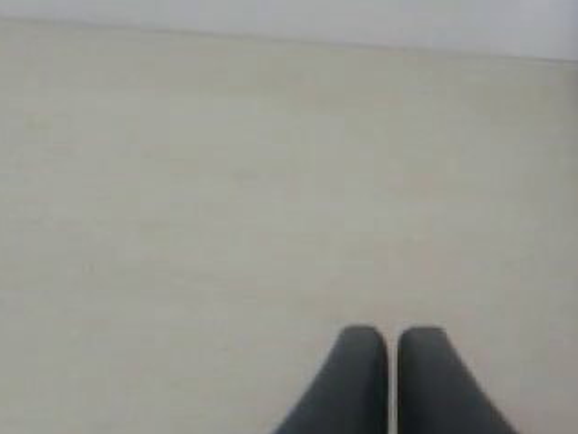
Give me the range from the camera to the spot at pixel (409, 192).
roughly 0.512 meters

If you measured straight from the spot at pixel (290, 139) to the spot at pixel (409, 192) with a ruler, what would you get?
roughly 0.093 meters

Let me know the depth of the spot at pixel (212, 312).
roughly 0.430 meters

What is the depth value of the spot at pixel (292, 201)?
roughly 0.505 meters

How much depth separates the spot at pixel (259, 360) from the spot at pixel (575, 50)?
roughly 0.246 meters

